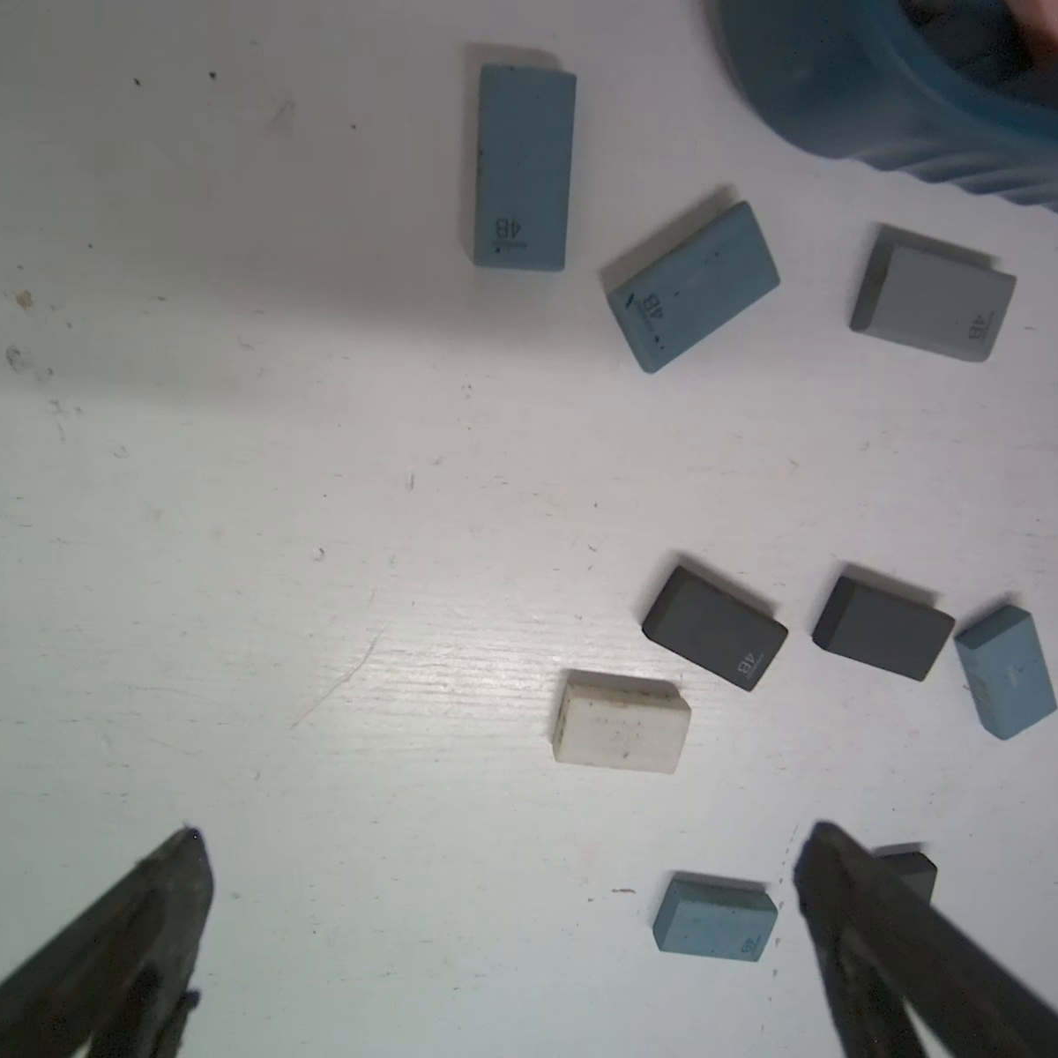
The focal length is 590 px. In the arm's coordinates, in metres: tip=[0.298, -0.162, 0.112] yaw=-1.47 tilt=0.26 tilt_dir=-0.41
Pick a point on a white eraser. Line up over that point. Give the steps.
White eraser: pixel (620, 729)
Where the gripper would land: (467, 607)
Gap right in the picture ≈ 0.052 m
Gap up in the picture ≈ -0.041 m
Picture right, in the arm's axes = (cos(yaw), sin(yaw)) = (cos(-1.47), sin(-1.47)) = (0.101, -0.995)
Picture up, in the arm's axes = (-sin(yaw), cos(yaw)) = (0.995, 0.101)
Move = gap right × picture right + gap up × picture up = 0.052 × (0.101, -0.995) + (-0.041) × (0.995, 0.101) = (-0.036, -0.056) m
Goal = tip + move = (0.298, -0.162) + (-0.036, -0.056) = (0.262, -0.218) m
Distance to move = √((-0.036)² + (-0.056)²) = 0.067 m
Lined up already (within 0.02 m)? 0.067 ≥ 0.02, so no
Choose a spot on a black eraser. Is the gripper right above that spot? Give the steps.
Black eraser: pixel (703, 622)
Where the gripper would land: (467, 607)
Gap right in the picture ≈ 0.079 m
Gap up in the picture ≈ -0.006 m
Picture right, in the arm's axes = (cos(yaw), sin(yaw)) = (cos(-1.47), sin(-1.47)) = (0.101, -0.995)
Picture up, in the arm's axes = (-sin(yaw), cos(yaw)) = (0.995, 0.101)
Move = gap right × picture right + gap up × picture up = 0.079 × (0.101, -0.995) + (-0.006) × (0.995, 0.101) = (0.002, -0.079) m
Goal = tip + move = (0.298, -0.162) + (0.002, -0.079) = (0.300, -0.241) m
Distance to move = √(0.002² + (-0.079)²) = 0.079 m
Lined up (within 0.02 m)? 0.079 ≥ 0.02, so no
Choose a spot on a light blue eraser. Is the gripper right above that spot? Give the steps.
Light blue eraser: pixel (1002, 655)
Where the gripper would land: (467, 607)
Gap right in the picture ≈ 0.196 m
Gap up in the picture ≈ -0.025 m
Picture right, in the arm's axes = (cos(yaw), sin(yaw)) = (cos(-1.47), sin(-1.47)) = (0.101, -0.995)
Picture up, in the arm's axes = (-sin(yaw), cos(yaw)) = (0.995, 0.101)
Move = gap right × picture right + gap up × picture up = 0.196 × (0.101, -0.995) + (-0.025) × (0.995, 0.101) = (-0.005, -0.198) m
Goal = tip + move = (0.298, -0.162) + (-0.005, -0.198) = (0.293, -0.360) m
Distance to move = √((-0.005)² + (-0.198)²) = 0.198 m
Lined up (within 0.02 m)? 0.198 ≥ 0.02, so no
